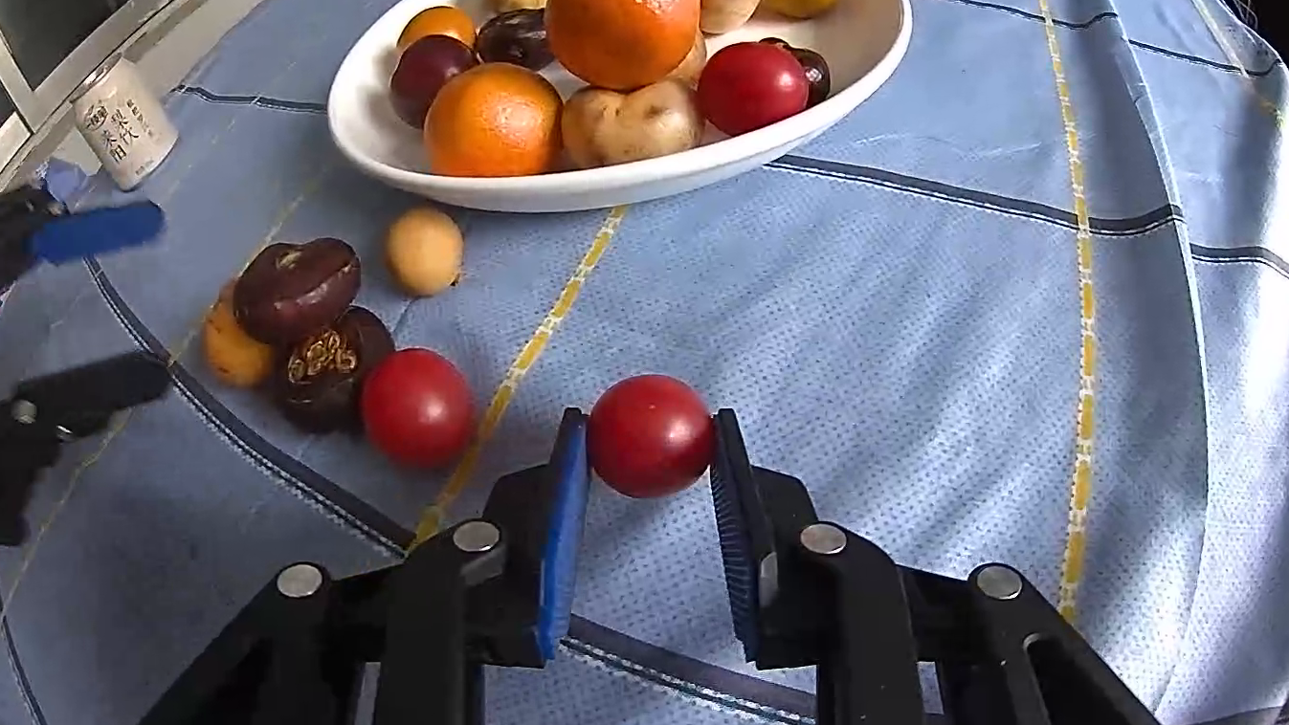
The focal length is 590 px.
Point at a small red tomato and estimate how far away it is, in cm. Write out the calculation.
Location: (650, 439)
Endpoints: (586, 436), (713, 436)
Apparent span = 713 − 586 = 127 px
True span ≈ 2.6 cm
Distance = focal length × true span / apparent span = 590 × 2.6 / 127 = 12.1 cm
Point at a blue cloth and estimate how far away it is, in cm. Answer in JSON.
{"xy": [1086, 241], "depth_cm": 16.1}
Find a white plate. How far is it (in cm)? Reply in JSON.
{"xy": [863, 33], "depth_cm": 22.1}
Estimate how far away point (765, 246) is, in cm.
18.3
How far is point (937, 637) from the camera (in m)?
0.064
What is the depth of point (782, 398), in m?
0.151
